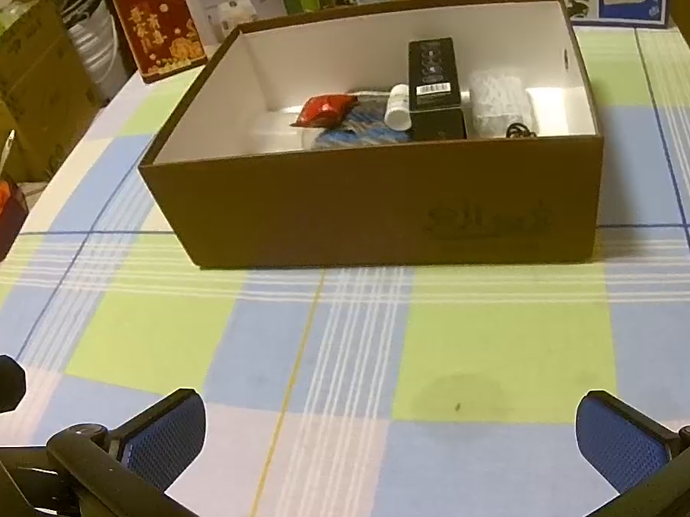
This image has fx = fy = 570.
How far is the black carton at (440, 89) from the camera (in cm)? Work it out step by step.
Actual span ≈ 4.4 cm
Edges: (408, 92), (459, 88)
Apparent span = √((459 − 408)² + (92 − 88)²) = 51 px
Distance from the camera = focal length × actual span ÷ apparent span = 570 × 4.4 ÷ 51 = 49.2 cm
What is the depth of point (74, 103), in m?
1.357
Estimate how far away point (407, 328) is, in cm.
41.4
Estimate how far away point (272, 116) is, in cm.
58.3
